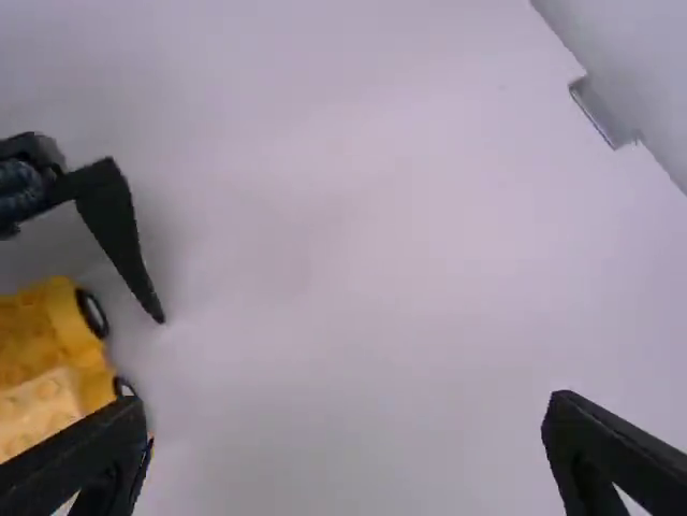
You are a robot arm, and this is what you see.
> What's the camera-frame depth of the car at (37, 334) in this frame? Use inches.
7.6 inches
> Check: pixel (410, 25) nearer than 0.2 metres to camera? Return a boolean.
False
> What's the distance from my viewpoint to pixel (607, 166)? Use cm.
32.3 centimetres
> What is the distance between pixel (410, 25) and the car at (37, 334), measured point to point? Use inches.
12.7 inches
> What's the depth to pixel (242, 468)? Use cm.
21.4 centimetres
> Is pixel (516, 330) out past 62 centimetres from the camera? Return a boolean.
False
